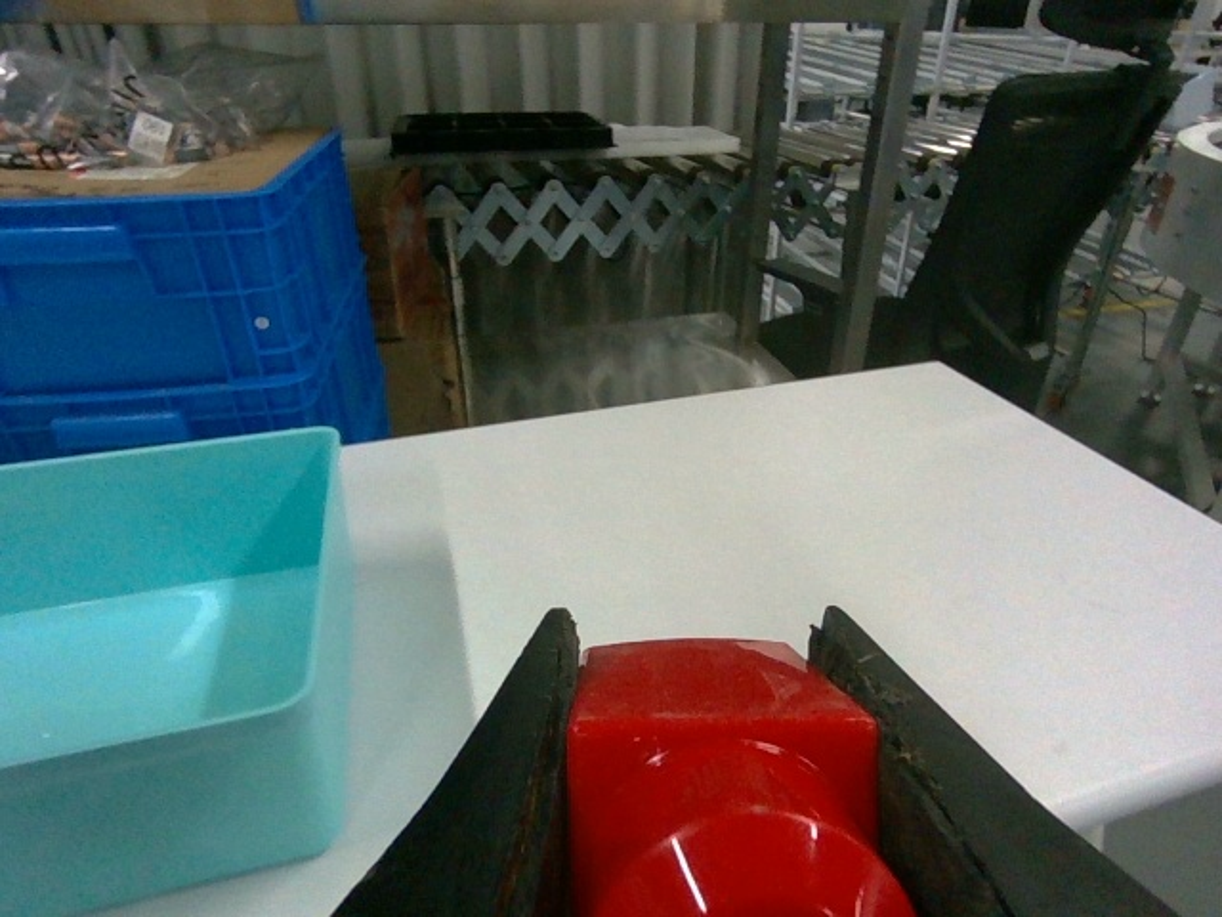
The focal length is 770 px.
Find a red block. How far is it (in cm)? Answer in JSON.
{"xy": [716, 763], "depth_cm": 7.3}
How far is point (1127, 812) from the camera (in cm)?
38.8
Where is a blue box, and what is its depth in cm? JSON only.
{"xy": [170, 593], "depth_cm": 49.1}
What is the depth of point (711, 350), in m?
1.55
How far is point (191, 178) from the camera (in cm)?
71.8
